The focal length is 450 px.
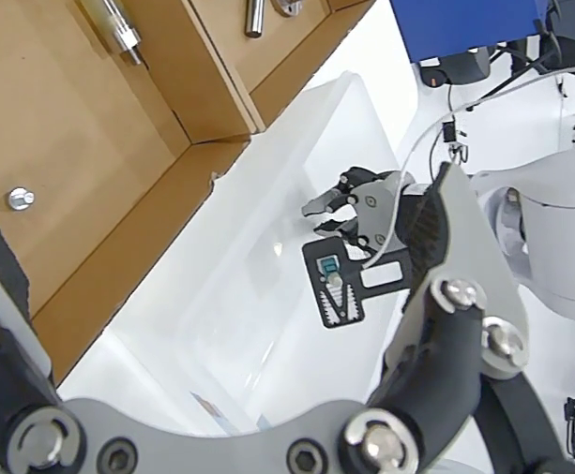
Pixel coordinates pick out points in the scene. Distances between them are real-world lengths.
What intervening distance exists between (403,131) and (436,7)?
1.474 feet

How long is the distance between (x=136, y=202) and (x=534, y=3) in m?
0.963

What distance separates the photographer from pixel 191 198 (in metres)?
0.299

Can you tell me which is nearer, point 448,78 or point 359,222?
point 359,222

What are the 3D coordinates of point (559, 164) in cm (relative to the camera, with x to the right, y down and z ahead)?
(18.4, -5.0, 32.7)

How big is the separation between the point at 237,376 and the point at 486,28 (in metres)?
0.931

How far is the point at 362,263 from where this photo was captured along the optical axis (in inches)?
14.68

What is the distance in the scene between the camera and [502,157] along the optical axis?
12.162 feet

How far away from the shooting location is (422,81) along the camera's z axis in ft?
8.382

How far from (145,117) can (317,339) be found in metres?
0.286

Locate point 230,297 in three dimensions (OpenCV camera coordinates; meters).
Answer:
(-0.051, 0.053, 0.412)

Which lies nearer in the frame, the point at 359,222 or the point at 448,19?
the point at 359,222

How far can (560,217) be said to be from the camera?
0.316 m

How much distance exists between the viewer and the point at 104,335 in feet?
0.991

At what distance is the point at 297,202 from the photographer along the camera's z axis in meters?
0.492

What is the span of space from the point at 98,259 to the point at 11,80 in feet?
0.412

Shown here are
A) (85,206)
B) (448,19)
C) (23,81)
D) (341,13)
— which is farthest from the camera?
(448,19)

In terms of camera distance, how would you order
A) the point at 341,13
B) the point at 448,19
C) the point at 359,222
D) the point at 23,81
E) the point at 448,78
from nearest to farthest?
the point at 23,81 → the point at 359,222 → the point at 341,13 → the point at 448,19 → the point at 448,78

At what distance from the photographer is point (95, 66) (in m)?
0.284

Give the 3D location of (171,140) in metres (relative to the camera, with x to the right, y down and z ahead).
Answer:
(-0.092, -0.076, 0.344)

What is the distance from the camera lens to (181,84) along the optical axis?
12.59 inches

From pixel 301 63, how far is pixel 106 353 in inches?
12.55

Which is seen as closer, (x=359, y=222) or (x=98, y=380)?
(x=98, y=380)
